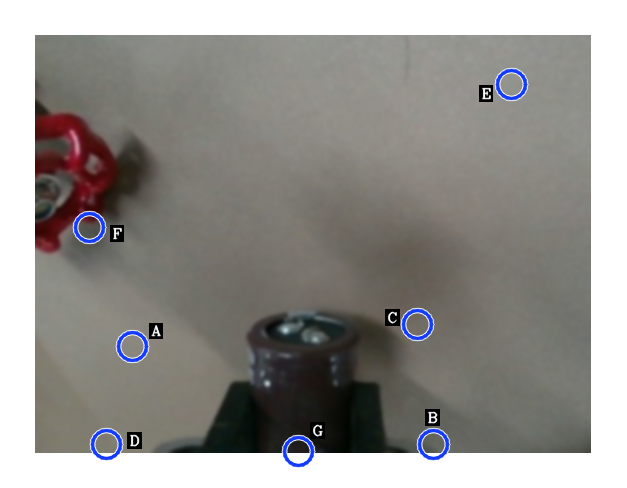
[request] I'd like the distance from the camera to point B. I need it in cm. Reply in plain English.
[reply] The z-distance from the camera to point B is 18 cm.
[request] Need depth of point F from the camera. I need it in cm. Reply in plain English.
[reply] Looking through the camera, point F is about 19 cm away.
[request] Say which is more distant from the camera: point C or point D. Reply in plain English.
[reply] Of the pair point C and point D, the one farther out is point D.
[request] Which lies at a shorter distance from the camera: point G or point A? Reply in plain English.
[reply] In this photo, of point G and point A, the one closer to the camera is point G.
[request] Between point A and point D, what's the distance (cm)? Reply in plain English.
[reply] A straight line from point A to point D would be 4 cm long.
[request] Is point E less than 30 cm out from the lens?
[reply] yes
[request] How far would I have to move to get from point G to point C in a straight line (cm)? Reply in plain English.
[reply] Taking depth into account, point G and point C are 5 cm apart.
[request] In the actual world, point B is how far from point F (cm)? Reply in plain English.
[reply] The distance separating point B and point F is roughly 13 cm.
